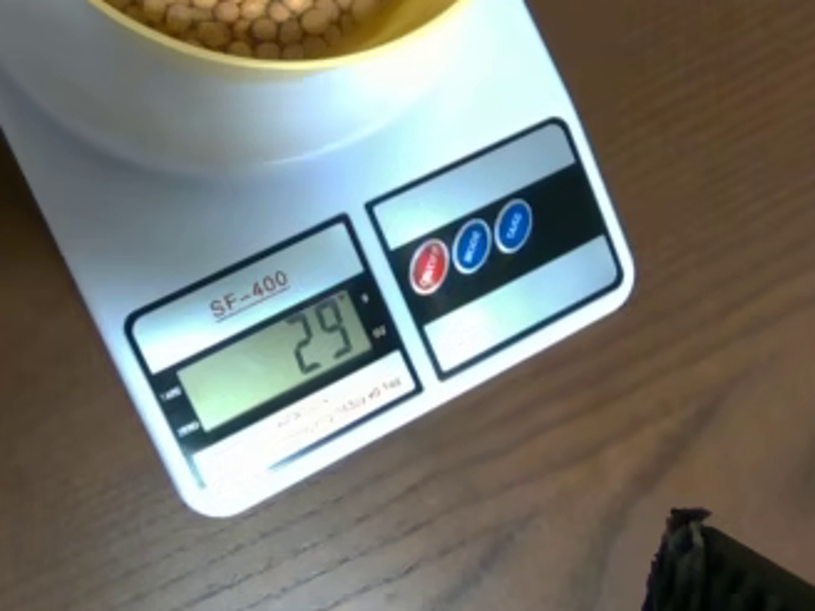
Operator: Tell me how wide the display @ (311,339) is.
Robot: 0.7 inches
